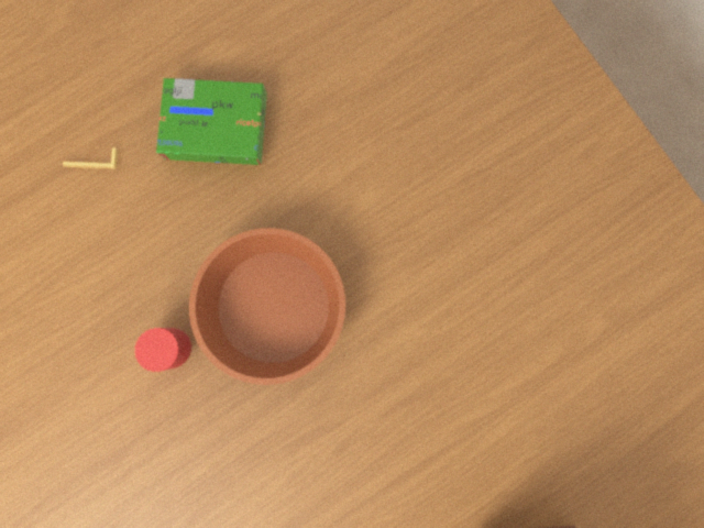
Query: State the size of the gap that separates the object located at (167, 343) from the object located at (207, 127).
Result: 11.1 centimeters
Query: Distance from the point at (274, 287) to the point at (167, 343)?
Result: 7.4 centimeters
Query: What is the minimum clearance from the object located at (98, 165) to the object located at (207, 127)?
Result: 3.1 centimeters
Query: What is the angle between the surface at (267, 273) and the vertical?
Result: 90 degrees
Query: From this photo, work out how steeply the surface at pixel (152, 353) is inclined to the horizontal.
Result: 0 degrees
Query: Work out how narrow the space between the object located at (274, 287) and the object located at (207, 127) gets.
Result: 4.9 centimeters
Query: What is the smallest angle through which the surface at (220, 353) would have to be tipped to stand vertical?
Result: 16 degrees
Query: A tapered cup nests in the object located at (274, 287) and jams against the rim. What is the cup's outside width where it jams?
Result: 8.7 centimeters
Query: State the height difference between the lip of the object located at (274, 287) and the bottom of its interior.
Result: 2.7 centimeters
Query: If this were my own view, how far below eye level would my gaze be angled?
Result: 83 degrees
